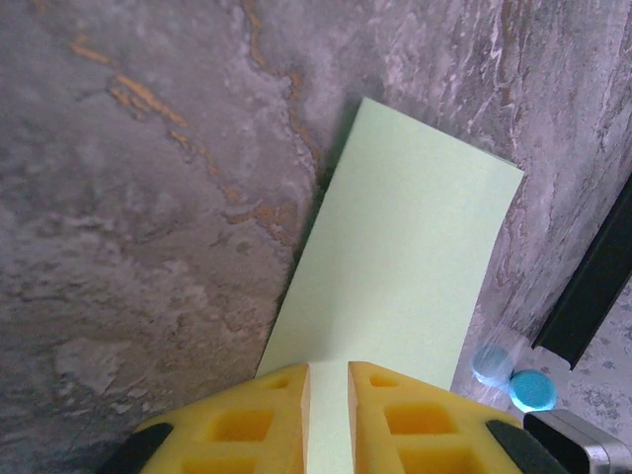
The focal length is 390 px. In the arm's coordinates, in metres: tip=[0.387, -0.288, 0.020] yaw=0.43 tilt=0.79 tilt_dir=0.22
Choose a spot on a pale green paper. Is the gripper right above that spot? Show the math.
Pale green paper: pixel (385, 288)
Going straight down, the gripper lands at: (326, 383)
Offset right in the picture ≈ 0.017 m
Offset up in the picture ≈ 0.021 m
Picture right, in the arm's axes = (cos(yaw), sin(yaw)) = (cos(0.43), sin(0.43)) = (0.909, 0.417)
Picture up, in the arm's axes = (-sin(yaw), cos(yaw)) = (-0.417, 0.909)
Move = offset right × picture right + offset up × picture up = 0.017 × (0.909, 0.417) + 0.021 × (-0.417, 0.909) = (0.007, 0.026) m
Goal = tip + move = (0.387, -0.288) + (0.007, 0.026) = (0.394, -0.262) m
Length of the move = √(0.007² + 0.026²) = 0.027 m
Lined up (within 0.02 m)? 0.027 ≥ 0.02, so no
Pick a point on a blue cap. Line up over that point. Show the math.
Blue cap: pixel (531, 389)
Going straight down, the gripper lands at: (326, 383)
Offset right in the picture ≈ 0.282 m
Offset up in the picture ≈ -0.273 m
Picture right, in the arm's axes = (cos(yaw), sin(yaw)) = (cos(0.43), sin(0.43)) = (0.909, 0.417)
Picture up, in the arm's axes = (-sin(yaw), cos(yaw)) = (-0.417, 0.909)
Move = offset right × picture right + offset up × picture up = 0.282 × (0.909, 0.417) + (-0.273) × (-0.417, 0.909) = (0.370, -0.131) m
Goal = tip + move = (0.387, -0.288) + (0.370, -0.131) = (0.757, -0.419) m
Length of the move = √(0.370² + (-0.131)²) = 0.393 m
Already lined up (within 0.02 m)? 0.393 ≥ 0.02, so no
